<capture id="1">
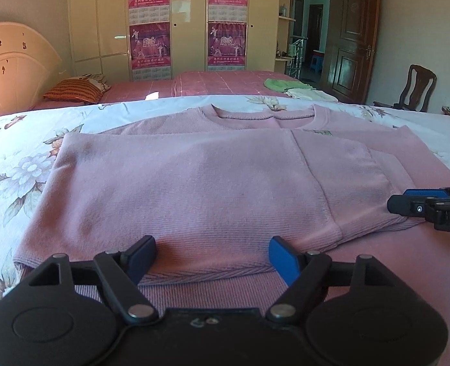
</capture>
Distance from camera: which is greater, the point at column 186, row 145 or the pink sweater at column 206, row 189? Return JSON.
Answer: {"value": "point at column 186, row 145"}
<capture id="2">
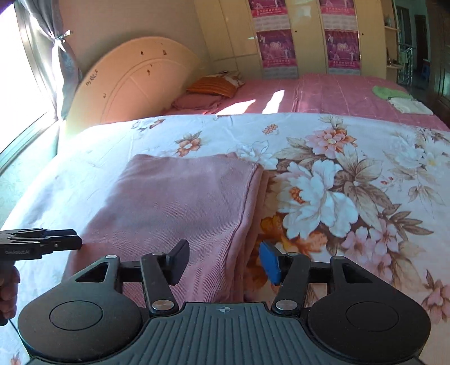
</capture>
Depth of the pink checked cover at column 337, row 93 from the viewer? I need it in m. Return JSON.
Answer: {"value_m": 1.099}
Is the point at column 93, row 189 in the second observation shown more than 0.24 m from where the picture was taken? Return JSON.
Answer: {"value": true}
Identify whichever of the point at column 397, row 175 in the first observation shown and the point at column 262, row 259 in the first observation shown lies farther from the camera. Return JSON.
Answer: {"value": "point at column 397, row 175 in the first observation shown"}
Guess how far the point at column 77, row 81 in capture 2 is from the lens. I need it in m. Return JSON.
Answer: {"value_m": 0.772}
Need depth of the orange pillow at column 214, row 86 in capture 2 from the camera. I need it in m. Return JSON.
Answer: {"value_m": 1.538}
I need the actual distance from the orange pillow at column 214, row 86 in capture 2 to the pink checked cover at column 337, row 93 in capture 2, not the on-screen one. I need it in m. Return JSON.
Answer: {"value_m": 0.953}
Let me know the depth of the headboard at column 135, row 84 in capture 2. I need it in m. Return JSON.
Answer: {"value_m": 1.159}
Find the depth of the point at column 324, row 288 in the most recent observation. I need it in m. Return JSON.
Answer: {"value_m": 0.159}
